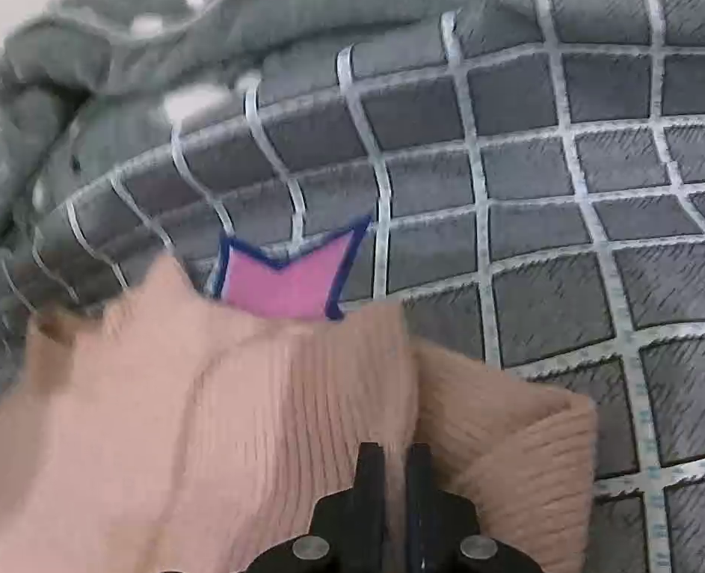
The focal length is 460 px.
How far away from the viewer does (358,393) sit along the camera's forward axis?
0.397 ft

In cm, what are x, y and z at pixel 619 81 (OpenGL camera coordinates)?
(10.4, 8.7, -15.1)

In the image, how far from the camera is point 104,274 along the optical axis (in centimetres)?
25.6

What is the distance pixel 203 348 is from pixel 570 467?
12.2 centimetres

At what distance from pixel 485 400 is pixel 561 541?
4.3cm

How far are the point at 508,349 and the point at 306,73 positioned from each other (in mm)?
136

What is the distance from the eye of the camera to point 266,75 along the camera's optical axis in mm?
199

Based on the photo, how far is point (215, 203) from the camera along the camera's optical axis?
22.2 cm

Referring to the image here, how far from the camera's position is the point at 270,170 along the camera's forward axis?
20.5 centimetres

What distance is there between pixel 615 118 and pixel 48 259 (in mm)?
313

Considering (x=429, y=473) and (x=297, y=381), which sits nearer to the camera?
(x=429, y=473)

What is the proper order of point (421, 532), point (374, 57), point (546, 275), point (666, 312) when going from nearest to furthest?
point (421, 532)
point (666, 312)
point (546, 275)
point (374, 57)

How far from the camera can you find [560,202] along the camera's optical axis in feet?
0.545

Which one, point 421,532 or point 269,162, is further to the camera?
point 269,162

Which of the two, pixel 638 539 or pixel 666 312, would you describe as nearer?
pixel 638 539

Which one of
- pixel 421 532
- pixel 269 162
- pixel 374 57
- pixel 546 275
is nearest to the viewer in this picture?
pixel 421 532

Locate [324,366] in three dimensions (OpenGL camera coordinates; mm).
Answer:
(-8, -23, -129)

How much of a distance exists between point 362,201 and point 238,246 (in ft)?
0.219

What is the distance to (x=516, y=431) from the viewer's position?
0.337 feet

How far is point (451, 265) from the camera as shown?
0.163 metres

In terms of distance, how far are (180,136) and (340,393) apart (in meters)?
0.150

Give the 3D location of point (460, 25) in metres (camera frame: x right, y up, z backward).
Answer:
(0.039, 0.102, -0.155)

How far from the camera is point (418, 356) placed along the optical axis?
0.127 m
